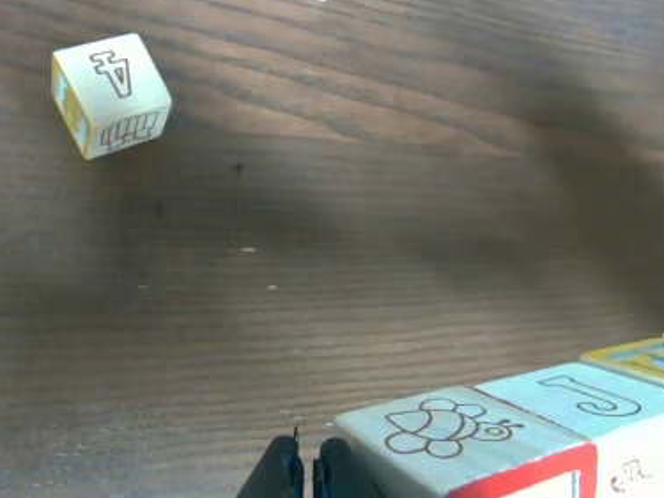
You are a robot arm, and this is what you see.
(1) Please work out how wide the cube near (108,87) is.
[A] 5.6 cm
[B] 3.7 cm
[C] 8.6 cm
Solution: [B] 3.7 cm
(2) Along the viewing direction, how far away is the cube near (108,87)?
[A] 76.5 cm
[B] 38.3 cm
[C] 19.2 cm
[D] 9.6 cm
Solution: [C] 19.2 cm
